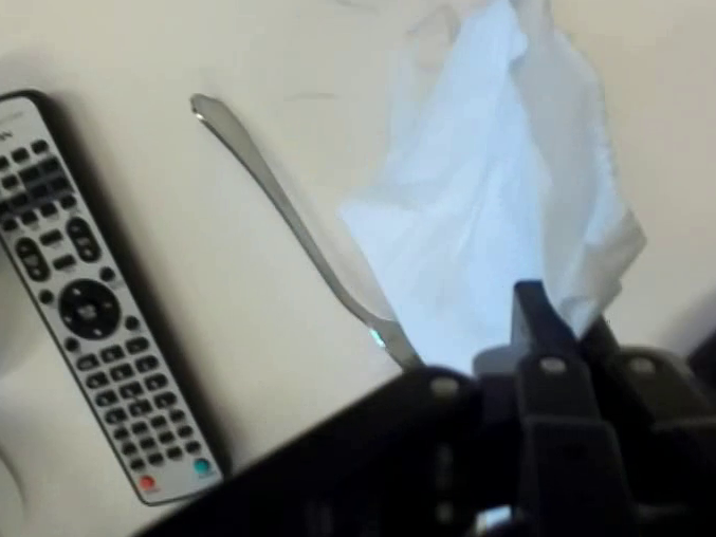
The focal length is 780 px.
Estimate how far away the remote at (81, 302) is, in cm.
36.3
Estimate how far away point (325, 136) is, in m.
0.340
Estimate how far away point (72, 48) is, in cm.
34.0
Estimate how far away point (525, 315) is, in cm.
15.2
